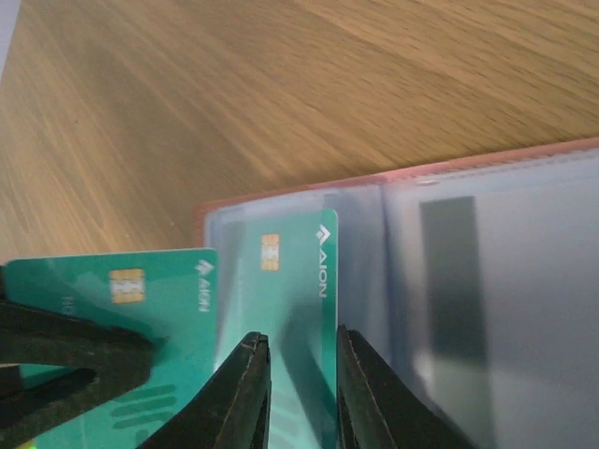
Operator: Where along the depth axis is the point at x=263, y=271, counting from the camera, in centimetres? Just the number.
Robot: 11
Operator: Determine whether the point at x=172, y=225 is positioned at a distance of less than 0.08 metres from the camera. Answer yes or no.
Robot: no
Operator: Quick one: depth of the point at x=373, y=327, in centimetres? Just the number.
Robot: 10
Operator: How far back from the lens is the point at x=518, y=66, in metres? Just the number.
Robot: 0.09
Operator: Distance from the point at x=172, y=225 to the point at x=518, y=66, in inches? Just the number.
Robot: 6
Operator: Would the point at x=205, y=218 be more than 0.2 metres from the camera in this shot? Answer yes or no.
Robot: no
